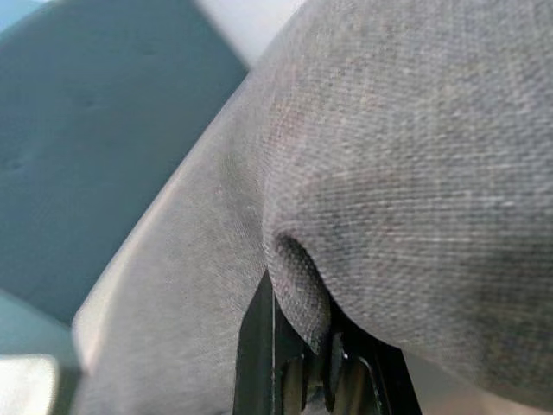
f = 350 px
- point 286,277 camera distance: 65 millimetres.
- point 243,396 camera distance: 64 millimetres.
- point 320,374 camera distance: 74 millimetres.
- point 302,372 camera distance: 68 millimetres.
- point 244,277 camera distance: 116 millimetres.
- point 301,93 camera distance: 71 millimetres.
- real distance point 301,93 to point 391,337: 50 millimetres.
